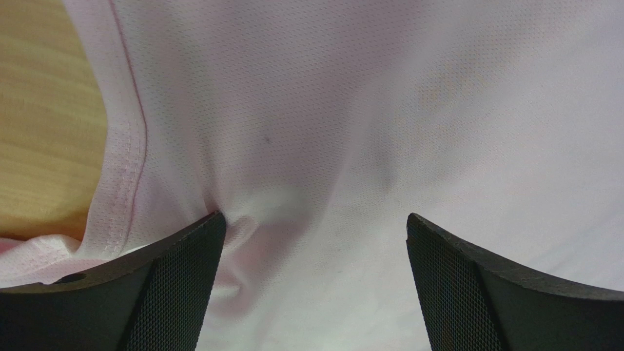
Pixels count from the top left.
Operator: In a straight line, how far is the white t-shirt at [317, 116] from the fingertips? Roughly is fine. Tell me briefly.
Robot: Distance is 5 cm.
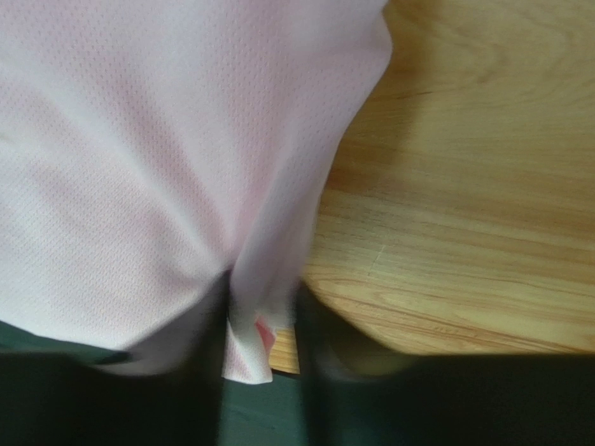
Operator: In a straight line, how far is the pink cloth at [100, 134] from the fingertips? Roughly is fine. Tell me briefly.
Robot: Distance is 7 cm.
